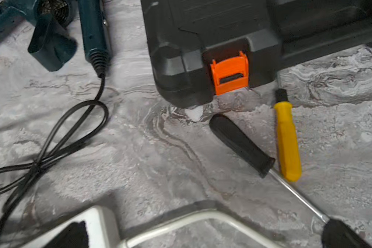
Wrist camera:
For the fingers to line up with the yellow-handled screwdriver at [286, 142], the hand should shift 7.4 cm right.
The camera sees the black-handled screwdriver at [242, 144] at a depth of 24.2 cm.
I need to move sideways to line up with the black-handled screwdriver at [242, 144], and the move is 3.2 cm right.
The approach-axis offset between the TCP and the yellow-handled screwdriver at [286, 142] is 13.3 cm.
